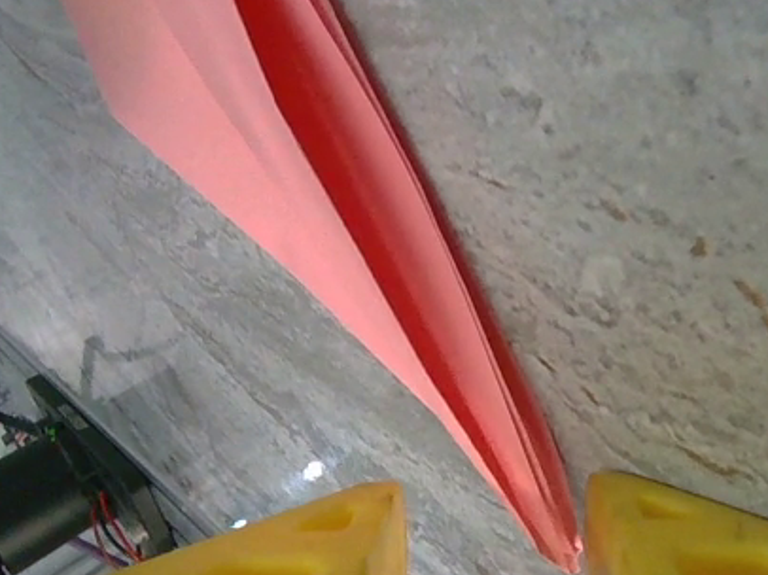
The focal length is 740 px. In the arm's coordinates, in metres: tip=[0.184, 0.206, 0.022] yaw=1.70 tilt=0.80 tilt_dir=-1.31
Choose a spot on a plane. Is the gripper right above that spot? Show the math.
Plane: at (260, 120)
Going straight down, the gripper lands at: (536, 479)
Error right in the picture ≈ -0.055 m
Error up in the picture ≈ 0.036 m
Picture right, in the arm's axes = (cos(yaw), sin(yaw)) = (cos(1.70), sin(1.70)) = (-0.129, 0.992)
Picture up, in the arm's axes = (-sin(yaw), cos(yaw)) = (-0.992, -0.129)
Move = error right · picture right + error up · picture up = -0.055 · (-0.129, 0.992) + 0.036 · (-0.992, -0.129) = (-0.029, -0.059) m
Target = tip + move = (0.184, 0.206) + (-0.029, -0.059) = (0.155, 0.147) m
Distance to move = √((-0.029)² + (-0.059)²) = 0.066 m
Lined up (within 0.02 m)? 0.066 ≥ 0.02, so no
